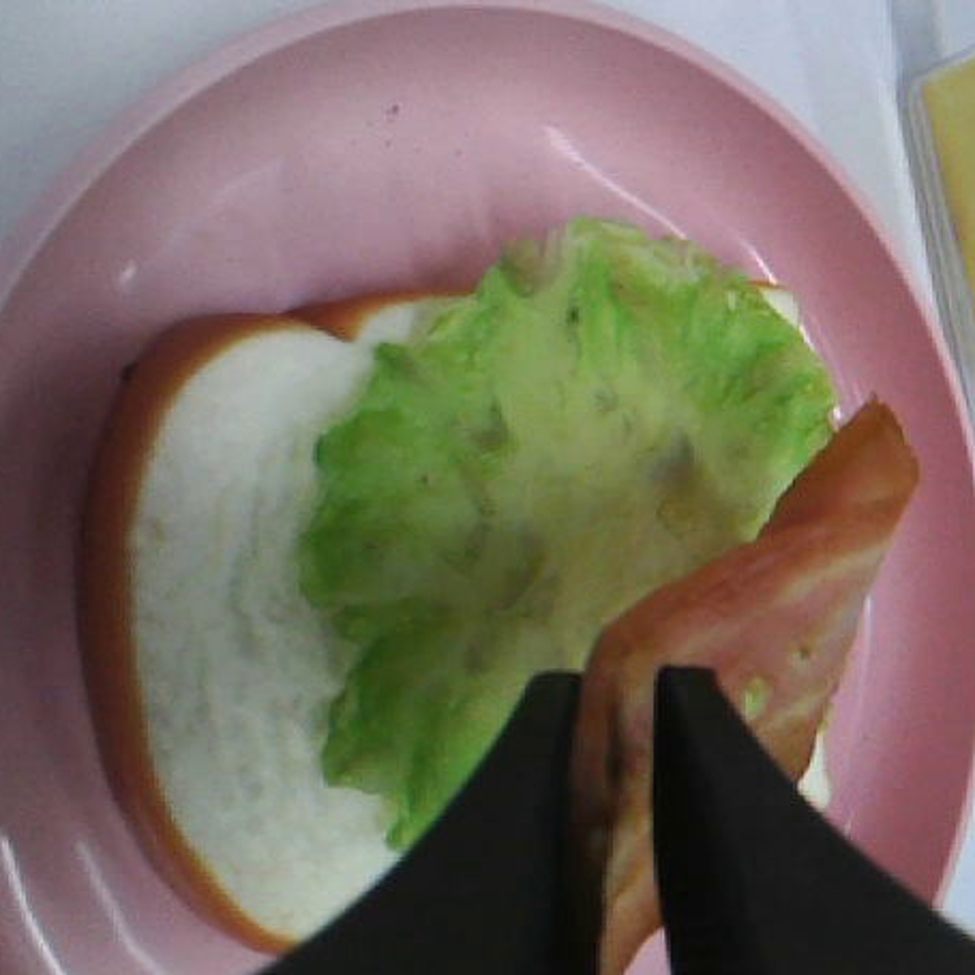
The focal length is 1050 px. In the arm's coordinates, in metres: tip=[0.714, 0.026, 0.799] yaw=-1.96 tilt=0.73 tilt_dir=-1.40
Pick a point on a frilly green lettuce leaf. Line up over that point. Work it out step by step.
Frilly green lettuce leaf: pixel (558, 474)
Going straight down, the gripper lands at: (434, 683)
Gap right in the picture ≈ 0.021 m
Gap up in the picture ≈ 0.030 m
Picture right, in the arm's axes = (cos(yaw), sin(yaw)) = (cos(-1.96), sin(-1.96)) = (-0.379, -0.925)
Picture up, in the arm's axes = (-sin(yaw), cos(yaw)) = (0.925, -0.379)
Move = gap right · picture right + gap up · picture up = 0.021 · (-0.379, -0.925) + 0.030 · (0.925, -0.379) = (0.020, -0.031) m
Target = tip + move = (0.714, 0.026) + (0.020, -0.031) = (0.734, -0.005) m
Distance to move = √(0.020² + (-0.031)²) = 0.037 m
Lined up to begin with (within 0.02 m)? 0.037 ≥ 0.02, so no
